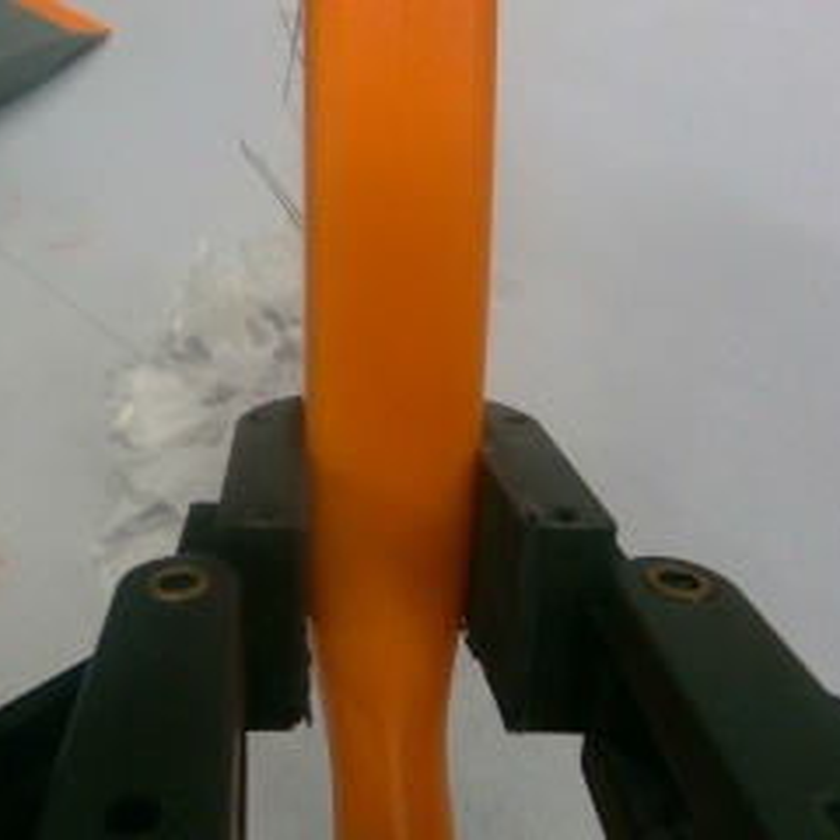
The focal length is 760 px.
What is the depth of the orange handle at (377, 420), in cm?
8.8
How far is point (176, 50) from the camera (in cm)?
37.2
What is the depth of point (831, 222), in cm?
25.5
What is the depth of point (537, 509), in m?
0.08
